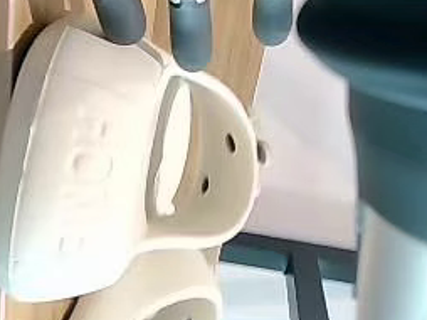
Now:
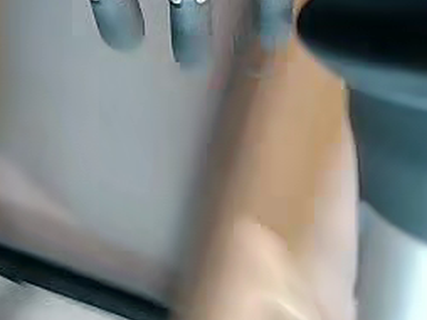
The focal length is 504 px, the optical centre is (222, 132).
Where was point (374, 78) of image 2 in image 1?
on the gripper
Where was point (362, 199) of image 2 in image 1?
on the gripper
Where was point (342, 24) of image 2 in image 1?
on the gripper
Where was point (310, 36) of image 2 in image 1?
on the gripper
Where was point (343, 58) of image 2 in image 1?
on the gripper
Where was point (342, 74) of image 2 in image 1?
on the gripper
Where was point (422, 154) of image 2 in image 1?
on the gripper
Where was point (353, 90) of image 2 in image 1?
on the gripper
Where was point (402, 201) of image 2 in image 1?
on the gripper
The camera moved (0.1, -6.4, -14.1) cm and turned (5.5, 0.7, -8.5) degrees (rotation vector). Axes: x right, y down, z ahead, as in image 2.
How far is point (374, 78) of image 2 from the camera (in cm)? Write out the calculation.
Match in image 1: it moves with the camera, so can't triangulate
Estimated depth: about 5.8 cm
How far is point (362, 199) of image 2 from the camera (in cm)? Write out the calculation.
Match in image 1: it moves with the camera, so can't triangulate
Estimated depth: about 7.2 cm
